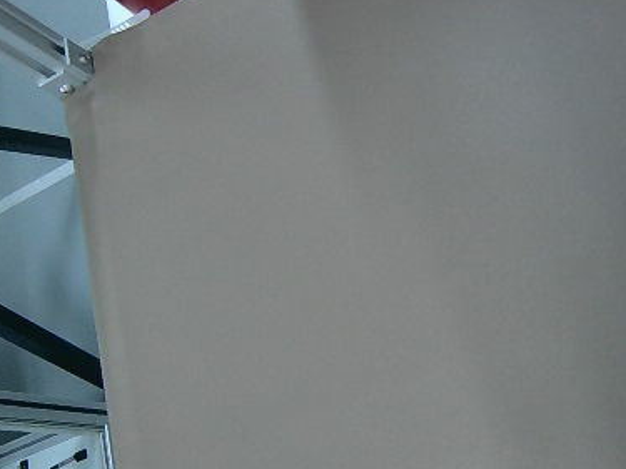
What's the distance to point (398, 75) from the camera position? Give it in centimetres.
50.0 centimeters

At what distance from the camera does point (124, 281) appear? Give it in centimetres.
55.6 centimeters

I'd like the distance from the camera to point (476, 161). Give it in centimetres.
46.0 centimeters

